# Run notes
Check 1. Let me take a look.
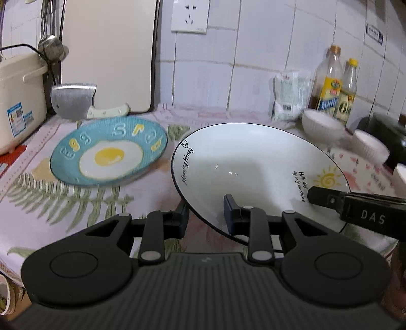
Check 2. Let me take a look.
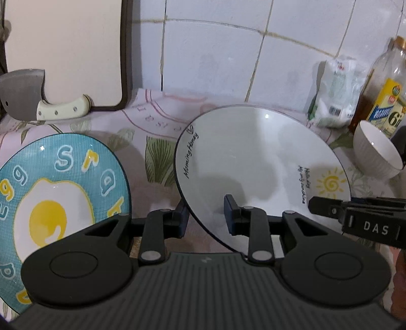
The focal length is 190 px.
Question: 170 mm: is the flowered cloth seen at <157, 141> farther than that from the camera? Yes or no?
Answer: Yes.

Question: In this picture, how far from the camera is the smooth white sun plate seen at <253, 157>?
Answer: 221 mm.

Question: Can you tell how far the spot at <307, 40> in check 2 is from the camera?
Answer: 234 mm.

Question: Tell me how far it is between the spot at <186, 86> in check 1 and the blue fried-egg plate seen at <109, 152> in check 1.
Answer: 276 mm.

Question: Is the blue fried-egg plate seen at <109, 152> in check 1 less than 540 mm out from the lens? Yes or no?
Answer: Yes.

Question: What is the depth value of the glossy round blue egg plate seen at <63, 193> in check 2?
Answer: 157 mm.

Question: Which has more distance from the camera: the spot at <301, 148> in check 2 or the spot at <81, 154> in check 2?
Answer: The spot at <301, 148> in check 2.

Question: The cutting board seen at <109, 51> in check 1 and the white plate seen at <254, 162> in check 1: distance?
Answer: 406 mm.

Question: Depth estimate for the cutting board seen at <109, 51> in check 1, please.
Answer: 356 mm.

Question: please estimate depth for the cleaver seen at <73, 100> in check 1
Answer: 385 mm.

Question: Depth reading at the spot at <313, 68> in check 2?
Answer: 271 mm.

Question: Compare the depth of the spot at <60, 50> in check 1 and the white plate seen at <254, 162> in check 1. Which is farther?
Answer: The spot at <60, 50> in check 1.

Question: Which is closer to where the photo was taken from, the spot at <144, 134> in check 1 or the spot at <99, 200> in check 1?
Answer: The spot at <99, 200> in check 1.

